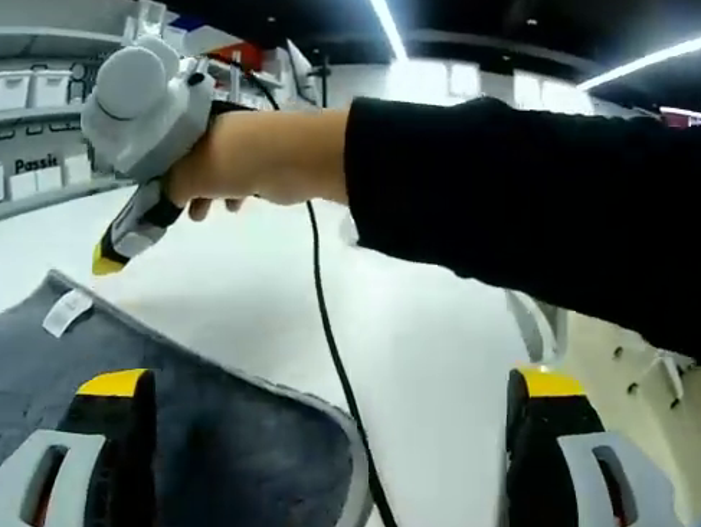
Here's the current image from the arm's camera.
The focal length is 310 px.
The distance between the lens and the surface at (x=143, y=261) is 32.3 cm.
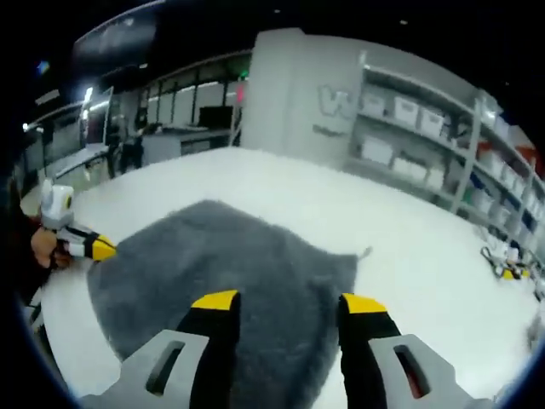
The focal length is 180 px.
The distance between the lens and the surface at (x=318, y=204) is 50.5 cm.
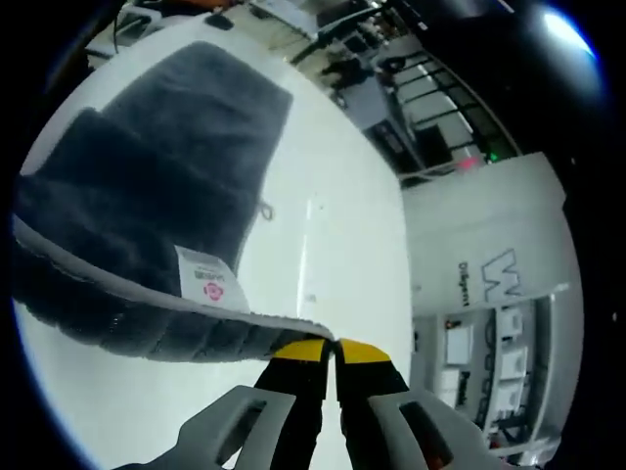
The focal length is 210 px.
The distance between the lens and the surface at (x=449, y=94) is 346.8 cm.
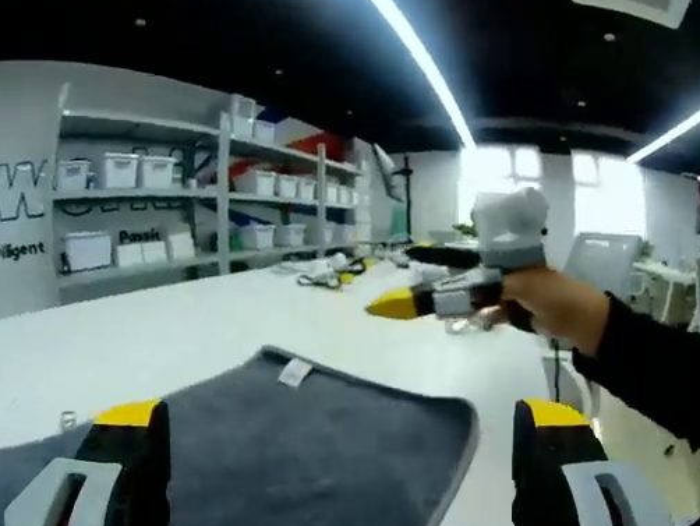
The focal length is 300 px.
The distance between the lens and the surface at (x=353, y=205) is 490.8 cm.
